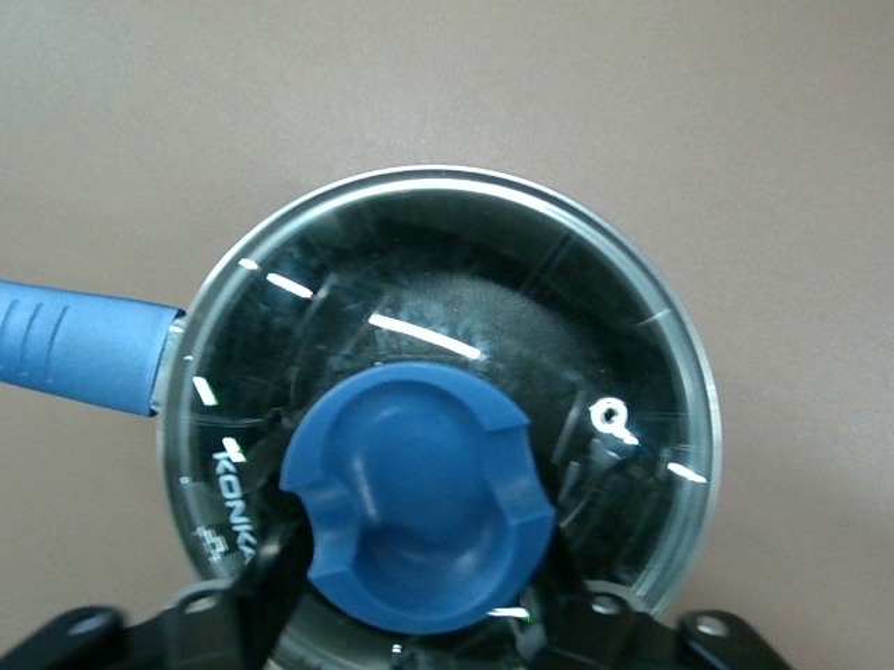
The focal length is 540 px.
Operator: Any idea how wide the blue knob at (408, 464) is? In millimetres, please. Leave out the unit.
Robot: 54
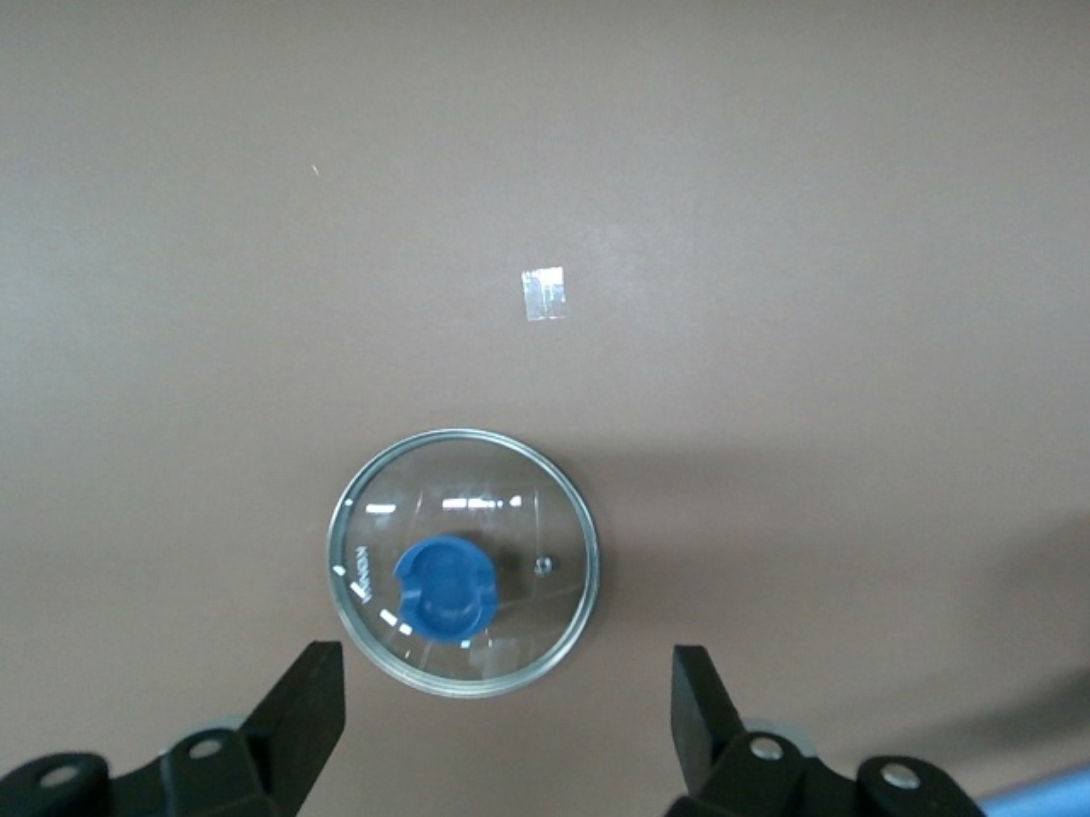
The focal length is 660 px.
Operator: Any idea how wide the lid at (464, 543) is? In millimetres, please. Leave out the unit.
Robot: 170
